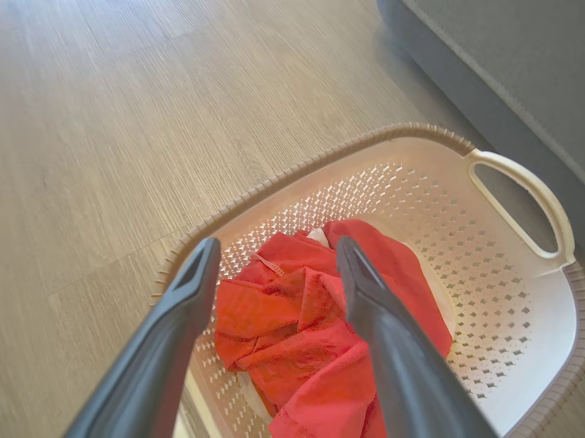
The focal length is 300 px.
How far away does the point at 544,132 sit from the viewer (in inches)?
12.27

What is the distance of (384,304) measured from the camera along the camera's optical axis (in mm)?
81

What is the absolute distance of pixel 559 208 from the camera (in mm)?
208

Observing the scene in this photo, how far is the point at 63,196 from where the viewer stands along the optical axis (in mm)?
388

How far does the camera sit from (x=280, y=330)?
0.821ft

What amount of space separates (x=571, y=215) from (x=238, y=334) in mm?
389

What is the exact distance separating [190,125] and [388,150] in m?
0.30

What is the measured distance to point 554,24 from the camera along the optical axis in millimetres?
257

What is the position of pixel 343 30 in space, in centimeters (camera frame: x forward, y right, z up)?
(53.3, 9.4, 34.5)

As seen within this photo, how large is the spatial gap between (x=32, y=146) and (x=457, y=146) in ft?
1.77

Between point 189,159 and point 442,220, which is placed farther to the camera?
point 189,159

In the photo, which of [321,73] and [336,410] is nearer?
[336,410]

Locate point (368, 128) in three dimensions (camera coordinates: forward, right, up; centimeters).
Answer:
(45.9, 11.7, 14.0)

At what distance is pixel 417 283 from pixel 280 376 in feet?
0.58

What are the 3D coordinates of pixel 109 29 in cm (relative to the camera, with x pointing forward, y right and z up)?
(49.4, -31.9, 33.1)

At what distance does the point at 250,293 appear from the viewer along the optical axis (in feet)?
0.83

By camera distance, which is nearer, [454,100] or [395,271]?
[395,271]

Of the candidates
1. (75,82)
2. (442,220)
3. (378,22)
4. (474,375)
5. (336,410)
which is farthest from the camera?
(378,22)

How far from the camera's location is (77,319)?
34.0 centimetres

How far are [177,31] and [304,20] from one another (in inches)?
8.99

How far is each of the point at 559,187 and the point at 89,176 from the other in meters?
0.58

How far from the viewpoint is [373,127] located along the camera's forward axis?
460 mm

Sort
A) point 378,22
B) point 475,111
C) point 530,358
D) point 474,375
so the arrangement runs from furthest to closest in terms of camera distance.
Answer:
point 378,22, point 475,111, point 474,375, point 530,358
